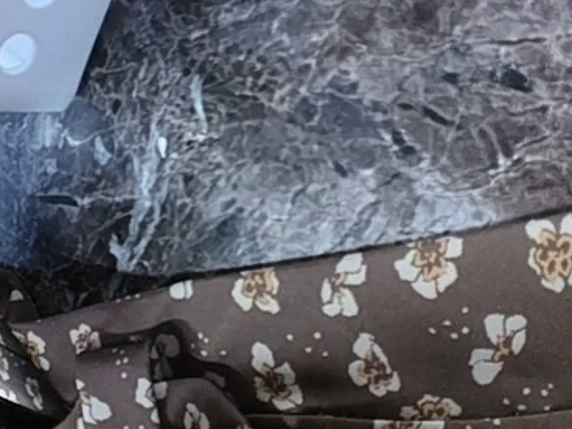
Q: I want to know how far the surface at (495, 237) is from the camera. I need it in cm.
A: 7.7 cm
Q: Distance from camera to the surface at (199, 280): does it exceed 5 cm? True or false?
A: true
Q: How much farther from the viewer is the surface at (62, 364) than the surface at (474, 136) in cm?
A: 3.6 cm
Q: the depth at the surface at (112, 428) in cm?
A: 9.7 cm
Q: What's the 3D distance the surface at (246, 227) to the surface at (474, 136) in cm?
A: 4.5 cm
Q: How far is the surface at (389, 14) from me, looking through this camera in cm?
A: 8.1 cm
